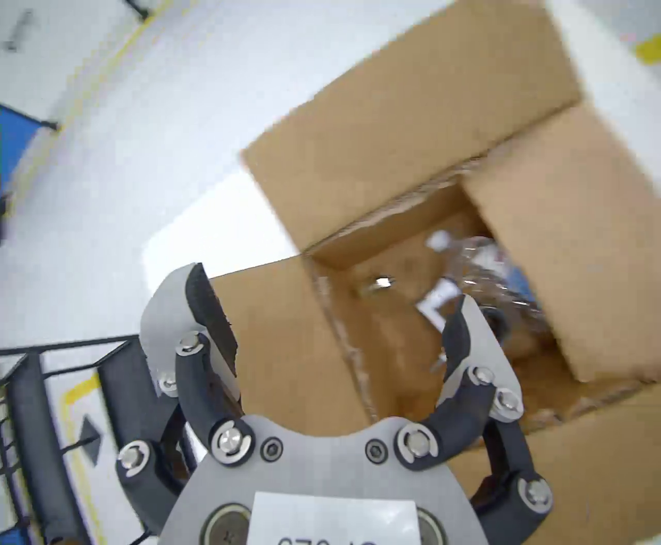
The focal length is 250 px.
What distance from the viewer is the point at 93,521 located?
156.3 centimetres

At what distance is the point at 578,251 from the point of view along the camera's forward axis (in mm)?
202

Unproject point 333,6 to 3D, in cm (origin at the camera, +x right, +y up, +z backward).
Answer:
(6.5, 140.7, -118.2)

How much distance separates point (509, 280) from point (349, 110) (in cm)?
27.4

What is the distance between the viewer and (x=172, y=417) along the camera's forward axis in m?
0.077

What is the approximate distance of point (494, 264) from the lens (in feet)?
1.006

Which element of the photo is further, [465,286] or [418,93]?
[465,286]

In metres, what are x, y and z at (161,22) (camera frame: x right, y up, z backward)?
(-1.227, 1.968, -1.708)

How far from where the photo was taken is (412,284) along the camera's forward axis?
38.1cm

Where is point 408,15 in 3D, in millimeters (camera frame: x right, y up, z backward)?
(400, 1213, -1045)

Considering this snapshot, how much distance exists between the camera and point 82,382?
67.81 inches

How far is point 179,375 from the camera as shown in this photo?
73 millimetres

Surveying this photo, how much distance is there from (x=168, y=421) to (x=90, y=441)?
2.497 m

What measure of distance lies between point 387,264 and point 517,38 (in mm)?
286

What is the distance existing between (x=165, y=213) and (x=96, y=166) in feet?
3.361

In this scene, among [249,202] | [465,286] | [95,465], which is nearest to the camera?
[465,286]

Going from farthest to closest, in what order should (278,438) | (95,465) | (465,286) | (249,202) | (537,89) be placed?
(95,465) > (249,202) > (465,286) > (537,89) > (278,438)

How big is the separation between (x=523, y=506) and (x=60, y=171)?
3.341m

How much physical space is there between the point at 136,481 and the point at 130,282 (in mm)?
1921

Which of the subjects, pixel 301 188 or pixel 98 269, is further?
pixel 98 269

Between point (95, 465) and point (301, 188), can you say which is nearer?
point (301, 188)

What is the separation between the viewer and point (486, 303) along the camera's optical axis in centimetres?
31.8

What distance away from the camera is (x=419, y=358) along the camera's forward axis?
366 millimetres
